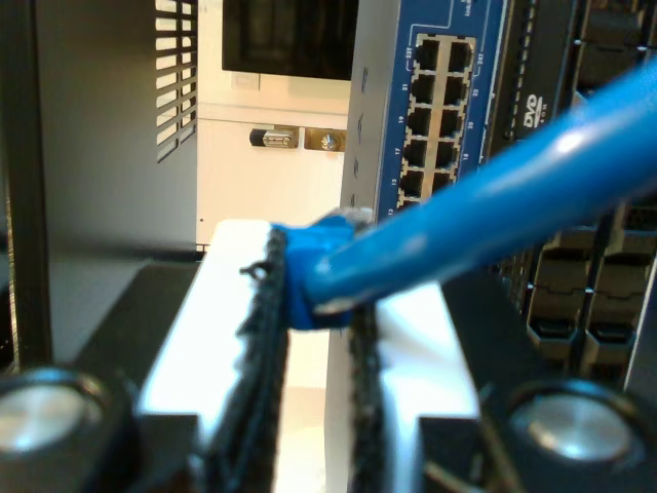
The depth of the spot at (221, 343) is 3.0 in.
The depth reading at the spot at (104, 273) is 15.6 in.
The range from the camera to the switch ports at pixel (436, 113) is 11.2 in.
